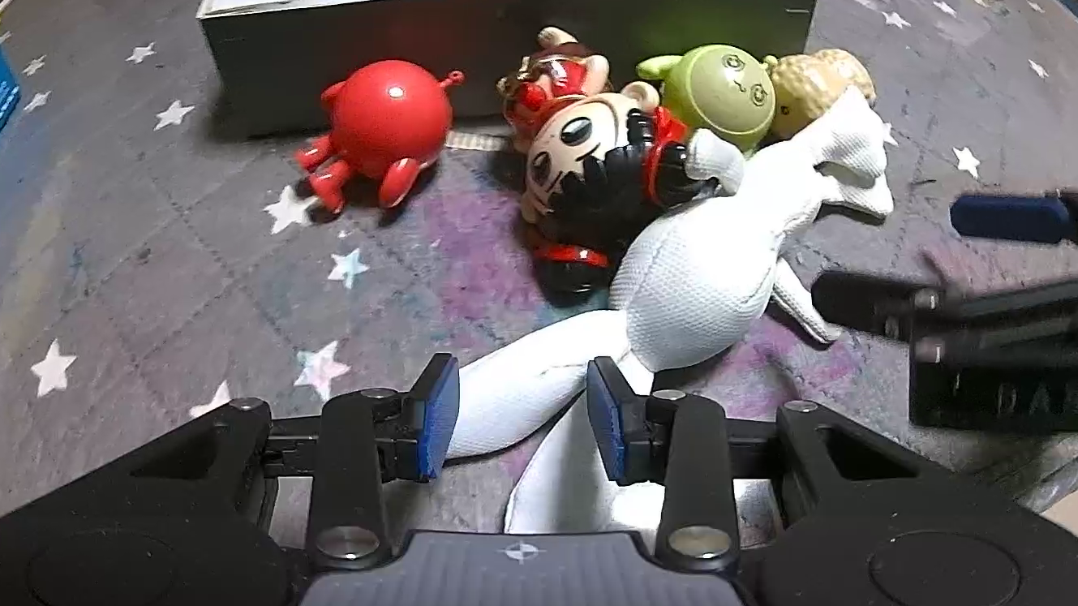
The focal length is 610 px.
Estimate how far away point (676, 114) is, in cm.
23.7
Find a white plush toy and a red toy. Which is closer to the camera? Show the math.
White plush toy: pixel (697, 277), depth: about 16.9 cm
Red toy: pixel (391, 116), depth: about 21.7 cm
Compare the depths: 16.9 < 21.7
Answer: white plush toy
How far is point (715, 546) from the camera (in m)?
0.06
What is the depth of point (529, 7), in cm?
22.7
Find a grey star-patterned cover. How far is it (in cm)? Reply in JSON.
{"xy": [135, 269], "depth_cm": 21.7}
